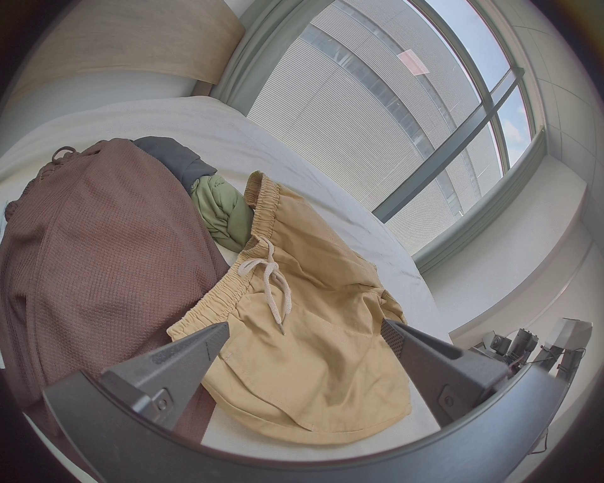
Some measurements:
Between pixel <376, 174> and pixel <267, 152>, the lens is nearest to pixel <267, 152>.
The z-distance from the camera to pixel <228, 122> is 0.56m.
From where the picture was taken, pixel <238, 167> is about 0.36m away.
